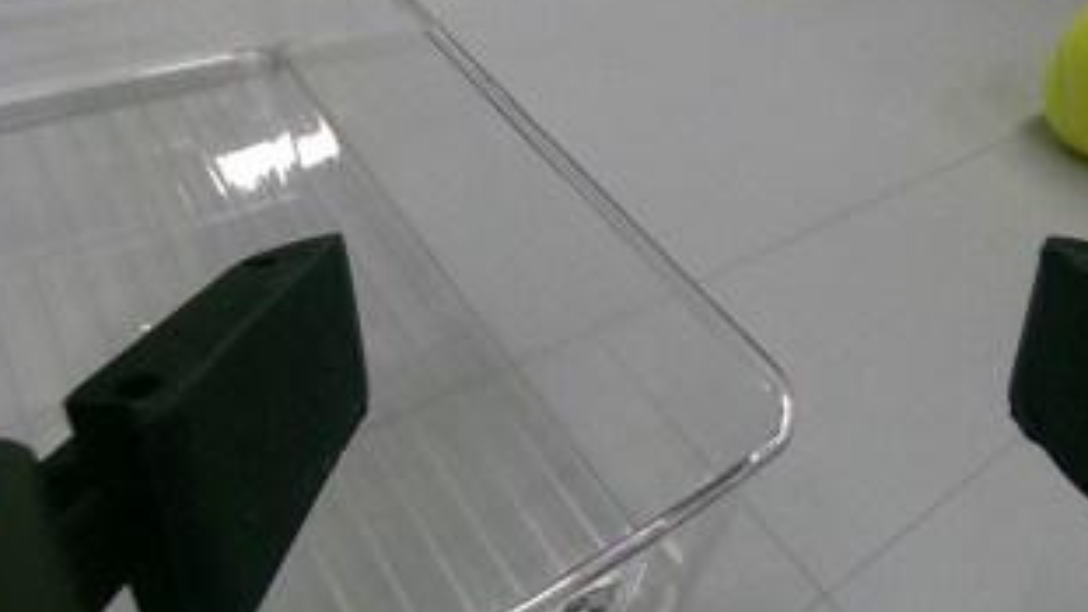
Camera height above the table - 15.5 cm
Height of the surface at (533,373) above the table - 0.0 cm
